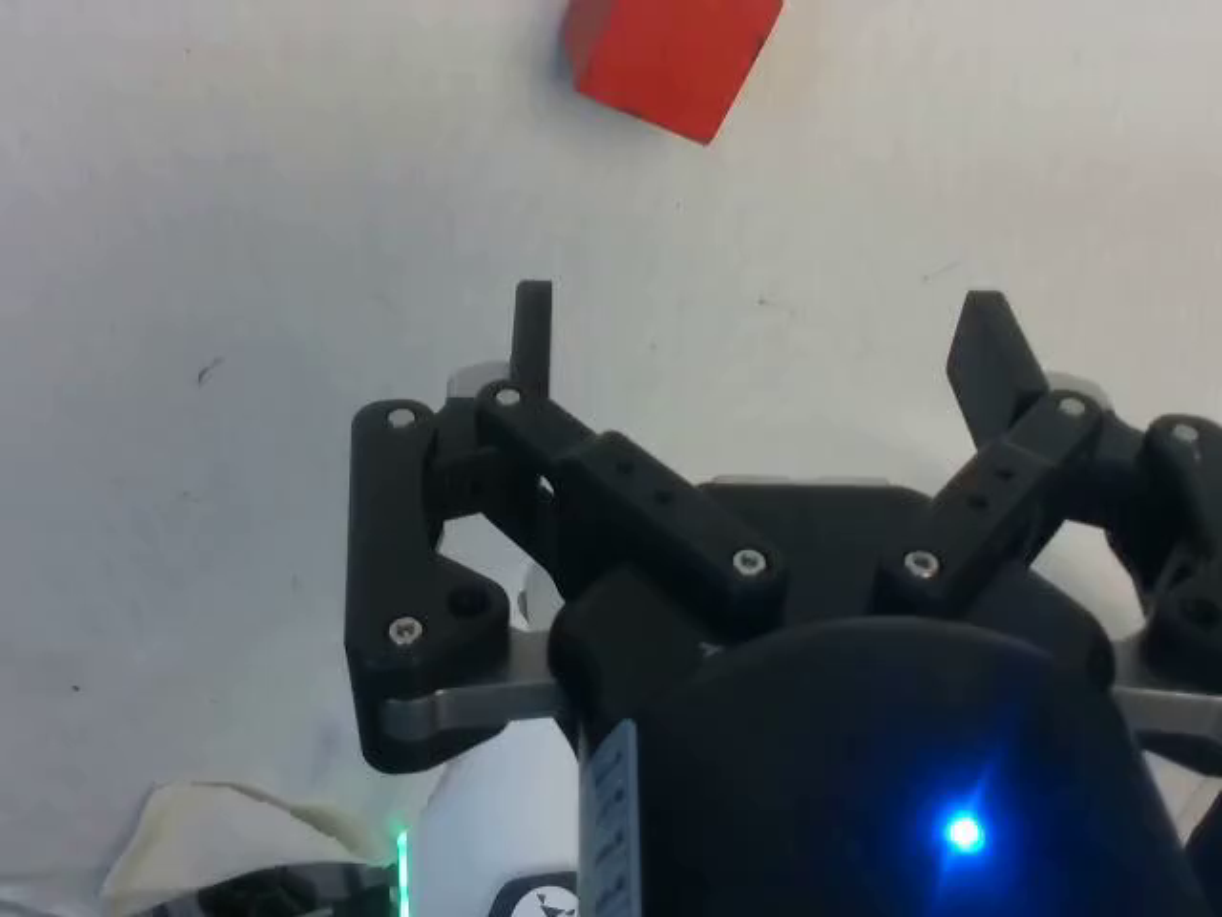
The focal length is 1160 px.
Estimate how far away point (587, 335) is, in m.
0.475
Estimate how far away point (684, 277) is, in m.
0.463
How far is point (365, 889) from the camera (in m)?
0.702
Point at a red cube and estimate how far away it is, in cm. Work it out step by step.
Position in the image: (669, 62)
Edge pixels: (573, 71), (747, 71)
Apparent size = 747 − 573 = 174 px
Real size ≈ 5.3 cm
Depth = focal length × real size ÷ apparent size = 1160 × 5.3 ÷ 174 = 35.3 cm
